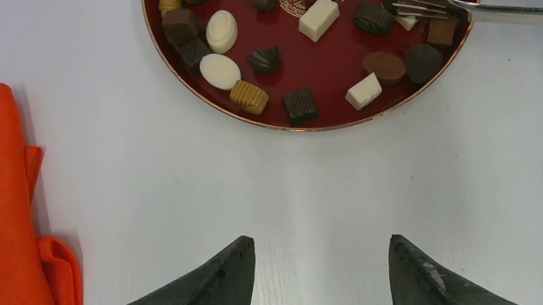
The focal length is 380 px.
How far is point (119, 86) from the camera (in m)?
0.345
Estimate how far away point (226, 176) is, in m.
0.328
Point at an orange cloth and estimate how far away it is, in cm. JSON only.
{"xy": [16, 277], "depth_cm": 30.2}
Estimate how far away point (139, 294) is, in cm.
31.6
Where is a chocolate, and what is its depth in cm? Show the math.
Position in the image: (423, 57)
Edges: (423, 44), (423, 82)
Apparent size = 82 - 44 = 38 px
Real size: about 3.3 cm
Depth = focal length * real size / apparent size = 380 * 3.3 / 38 = 33.0 cm
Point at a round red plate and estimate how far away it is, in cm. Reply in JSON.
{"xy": [321, 64], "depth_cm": 33.6}
